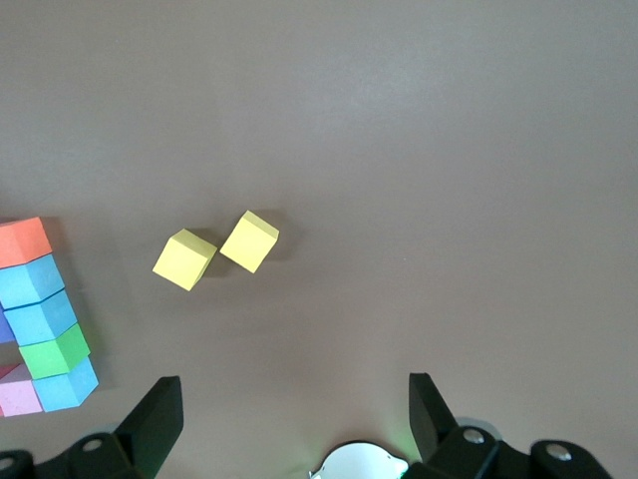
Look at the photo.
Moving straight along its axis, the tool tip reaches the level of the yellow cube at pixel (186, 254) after 40 centimeters.
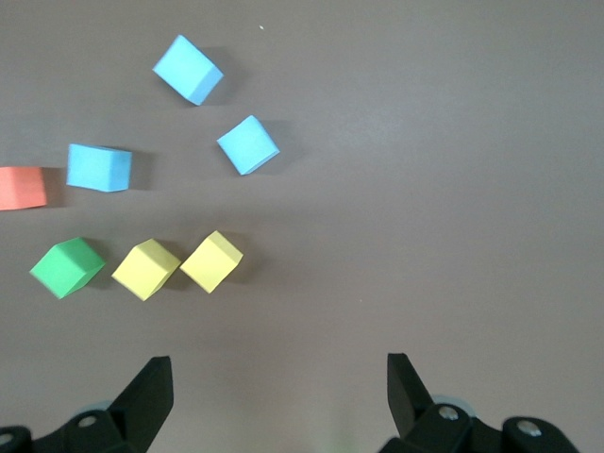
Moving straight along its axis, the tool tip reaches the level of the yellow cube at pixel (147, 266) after 38 centimeters.
